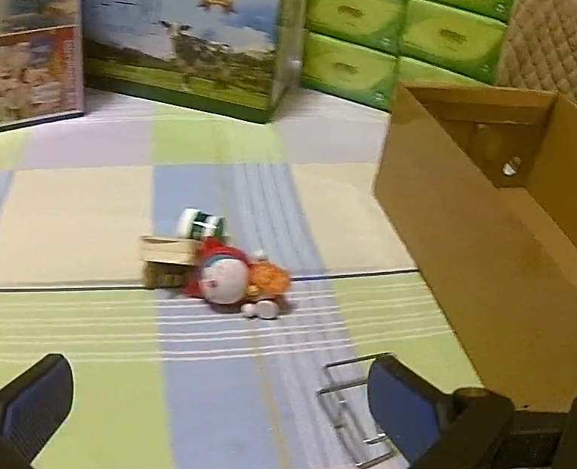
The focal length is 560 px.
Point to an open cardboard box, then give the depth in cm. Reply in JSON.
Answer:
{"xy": [491, 231], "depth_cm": 39.0}

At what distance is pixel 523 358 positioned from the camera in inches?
14.28

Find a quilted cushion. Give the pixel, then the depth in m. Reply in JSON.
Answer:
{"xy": [558, 44], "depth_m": 0.876}

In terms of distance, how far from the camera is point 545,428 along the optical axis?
0.305ft

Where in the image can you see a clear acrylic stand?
(351, 413)

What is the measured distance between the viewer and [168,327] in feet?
1.368

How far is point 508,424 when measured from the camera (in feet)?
0.304

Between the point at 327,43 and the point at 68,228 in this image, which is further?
the point at 327,43

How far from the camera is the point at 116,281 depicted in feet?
1.461

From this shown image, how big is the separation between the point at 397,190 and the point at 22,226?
357 mm

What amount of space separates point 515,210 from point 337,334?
301mm

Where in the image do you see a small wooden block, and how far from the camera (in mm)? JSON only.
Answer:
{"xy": [164, 258], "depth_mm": 428}

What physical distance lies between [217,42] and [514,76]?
0.540 m

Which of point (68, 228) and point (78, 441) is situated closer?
point (78, 441)

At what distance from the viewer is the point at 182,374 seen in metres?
0.384

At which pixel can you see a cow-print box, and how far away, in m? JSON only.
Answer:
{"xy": [190, 22], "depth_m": 0.612}

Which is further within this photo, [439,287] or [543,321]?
[439,287]

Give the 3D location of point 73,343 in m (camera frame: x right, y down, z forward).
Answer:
(-0.158, 0.082, 0.388)

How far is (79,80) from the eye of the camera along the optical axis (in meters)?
0.603

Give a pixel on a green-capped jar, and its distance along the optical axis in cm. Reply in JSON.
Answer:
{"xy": [198, 223], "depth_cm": 47.3}

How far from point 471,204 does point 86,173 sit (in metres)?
0.375

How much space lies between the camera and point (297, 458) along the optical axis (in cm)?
34.5

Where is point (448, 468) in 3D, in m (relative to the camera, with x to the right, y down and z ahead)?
(0.024, 0.034, 0.076)
